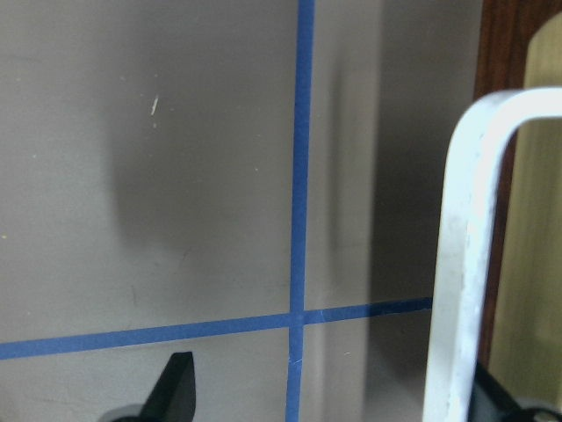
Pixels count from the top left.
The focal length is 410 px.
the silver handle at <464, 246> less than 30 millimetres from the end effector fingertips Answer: Nope
